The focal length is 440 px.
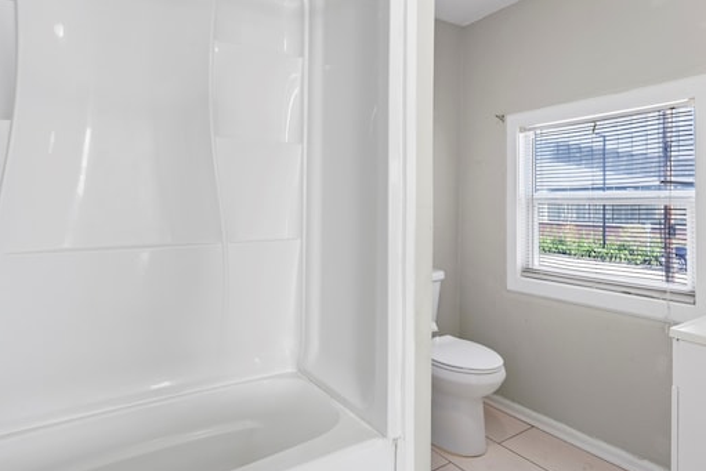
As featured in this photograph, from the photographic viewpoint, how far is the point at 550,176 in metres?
2.46

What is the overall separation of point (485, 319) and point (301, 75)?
1.88 metres

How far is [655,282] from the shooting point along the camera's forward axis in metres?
1.99

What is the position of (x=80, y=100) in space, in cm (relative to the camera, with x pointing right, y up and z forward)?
(-81, 41, 138)

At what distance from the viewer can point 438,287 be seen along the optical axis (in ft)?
8.41

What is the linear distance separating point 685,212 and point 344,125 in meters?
1.60

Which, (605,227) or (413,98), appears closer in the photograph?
(413,98)

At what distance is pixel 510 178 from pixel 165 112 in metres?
1.89

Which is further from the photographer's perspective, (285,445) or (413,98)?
(285,445)

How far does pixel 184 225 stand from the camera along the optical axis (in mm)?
1529

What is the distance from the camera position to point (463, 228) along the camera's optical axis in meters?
2.88

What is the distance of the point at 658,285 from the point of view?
1.97 metres

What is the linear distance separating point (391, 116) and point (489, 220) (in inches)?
68.4

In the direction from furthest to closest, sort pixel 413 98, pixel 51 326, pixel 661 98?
pixel 661 98 → pixel 51 326 → pixel 413 98

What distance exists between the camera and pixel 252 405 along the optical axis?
1566 mm

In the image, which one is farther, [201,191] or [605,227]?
[605,227]

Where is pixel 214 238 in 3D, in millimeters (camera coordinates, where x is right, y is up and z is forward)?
(-475, -9, 1567)

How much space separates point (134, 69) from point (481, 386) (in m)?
1.90

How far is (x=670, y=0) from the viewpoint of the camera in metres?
1.82

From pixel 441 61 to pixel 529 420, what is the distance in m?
2.25

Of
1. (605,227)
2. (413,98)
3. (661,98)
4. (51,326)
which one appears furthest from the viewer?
(605,227)

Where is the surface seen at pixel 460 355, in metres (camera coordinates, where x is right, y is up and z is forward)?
(0.55, -0.61, 2.21)

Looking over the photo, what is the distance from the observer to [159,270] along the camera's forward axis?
1502mm
